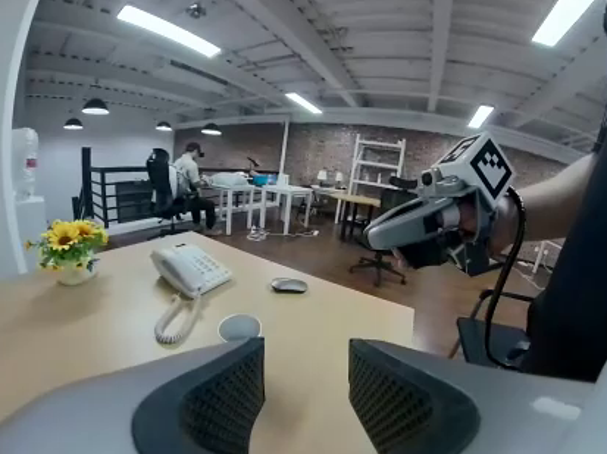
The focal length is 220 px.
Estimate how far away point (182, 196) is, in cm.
281.2
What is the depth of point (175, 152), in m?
5.637
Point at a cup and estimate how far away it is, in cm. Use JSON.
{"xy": [240, 328], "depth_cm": 36.8}
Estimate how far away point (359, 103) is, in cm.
437.0
